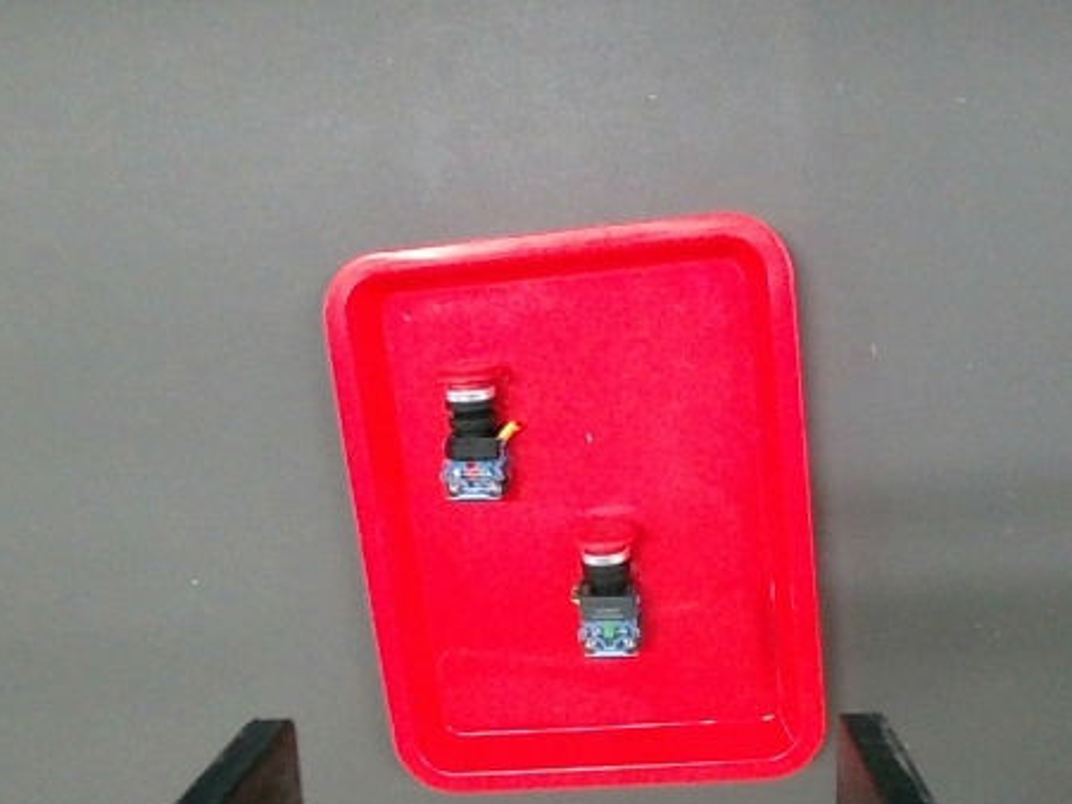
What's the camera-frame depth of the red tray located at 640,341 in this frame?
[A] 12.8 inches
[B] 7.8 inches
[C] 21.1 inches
C
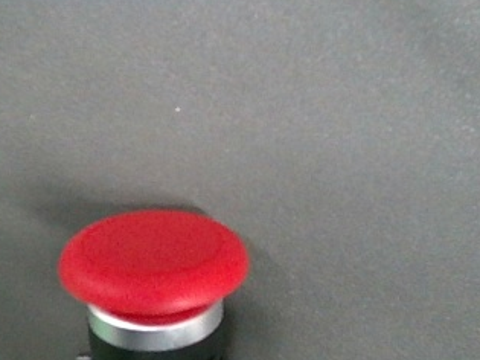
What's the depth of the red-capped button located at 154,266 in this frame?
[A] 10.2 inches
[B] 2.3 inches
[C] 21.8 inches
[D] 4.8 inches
D
